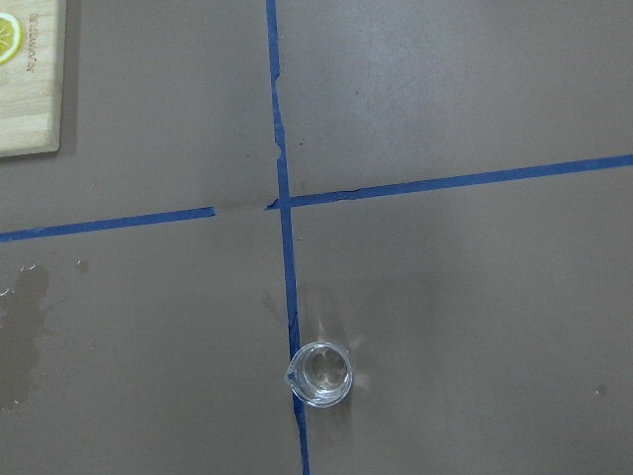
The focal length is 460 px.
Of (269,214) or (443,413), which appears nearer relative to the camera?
(443,413)

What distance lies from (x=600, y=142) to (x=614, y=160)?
0.020 metres

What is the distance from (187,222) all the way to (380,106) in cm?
22.1

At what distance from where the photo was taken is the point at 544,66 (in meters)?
0.429

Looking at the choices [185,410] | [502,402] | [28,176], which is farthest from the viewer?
[28,176]

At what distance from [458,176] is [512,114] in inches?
3.07

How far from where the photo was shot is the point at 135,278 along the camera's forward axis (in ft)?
1.481

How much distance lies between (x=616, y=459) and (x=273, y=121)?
1.390ft

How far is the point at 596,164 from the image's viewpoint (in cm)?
40.9

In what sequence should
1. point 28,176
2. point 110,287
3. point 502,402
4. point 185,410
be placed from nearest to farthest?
point 502,402, point 185,410, point 110,287, point 28,176

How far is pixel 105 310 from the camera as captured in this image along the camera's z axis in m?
0.451

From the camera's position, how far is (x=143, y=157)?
47.0cm

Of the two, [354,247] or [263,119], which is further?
[263,119]

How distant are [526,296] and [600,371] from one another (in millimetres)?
84

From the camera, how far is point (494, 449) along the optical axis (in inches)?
15.16

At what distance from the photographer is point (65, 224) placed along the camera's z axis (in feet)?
1.544

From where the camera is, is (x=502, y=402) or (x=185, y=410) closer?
(x=502, y=402)

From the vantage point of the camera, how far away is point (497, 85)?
1.419ft

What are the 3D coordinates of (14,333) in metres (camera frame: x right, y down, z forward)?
(-0.306, 0.099, 0.460)

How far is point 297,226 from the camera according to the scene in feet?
1.436

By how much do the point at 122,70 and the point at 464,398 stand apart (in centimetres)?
47.2

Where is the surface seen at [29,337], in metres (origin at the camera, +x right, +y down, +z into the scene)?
(-0.289, 0.102, 0.457)

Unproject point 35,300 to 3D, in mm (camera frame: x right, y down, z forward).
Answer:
(-286, 65, 462)
